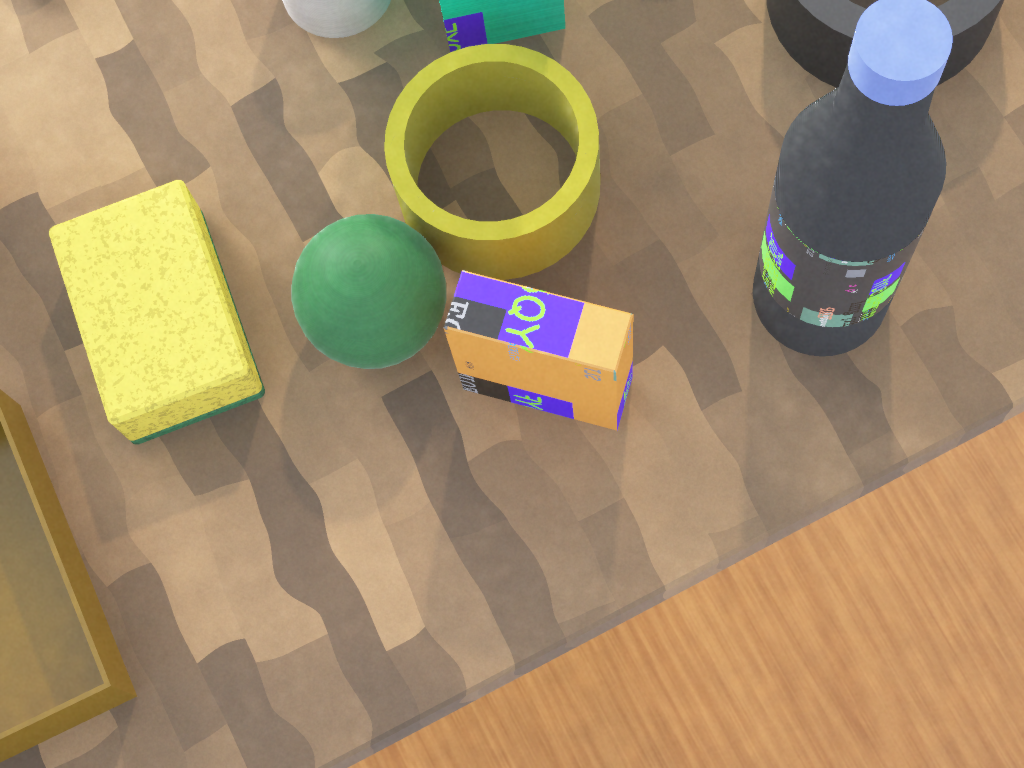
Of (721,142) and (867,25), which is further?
(721,142)

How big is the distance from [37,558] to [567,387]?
244 mm

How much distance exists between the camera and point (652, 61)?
0.777 metres

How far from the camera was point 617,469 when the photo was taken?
0.721 metres

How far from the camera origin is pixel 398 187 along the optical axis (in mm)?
714

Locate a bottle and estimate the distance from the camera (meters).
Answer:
(855, 186), 0.578 meters

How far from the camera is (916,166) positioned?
575 mm

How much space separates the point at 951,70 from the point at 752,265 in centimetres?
12.9

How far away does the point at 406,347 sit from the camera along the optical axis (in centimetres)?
70.2

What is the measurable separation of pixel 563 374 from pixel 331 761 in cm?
18.9

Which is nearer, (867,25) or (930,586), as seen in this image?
(867,25)

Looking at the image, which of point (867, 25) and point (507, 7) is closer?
point (867, 25)

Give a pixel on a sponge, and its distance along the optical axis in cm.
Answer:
(155, 313), 71.6 cm

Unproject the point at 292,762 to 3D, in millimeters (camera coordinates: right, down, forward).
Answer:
(-92, 158, 693)

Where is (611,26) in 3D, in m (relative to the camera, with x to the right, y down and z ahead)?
(0.047, -0.169, 0.784)

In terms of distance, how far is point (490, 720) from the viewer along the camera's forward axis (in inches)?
63.26

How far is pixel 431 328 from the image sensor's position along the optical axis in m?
0.707

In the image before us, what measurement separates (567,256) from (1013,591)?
3.309 feet

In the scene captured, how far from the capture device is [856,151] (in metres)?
0.566
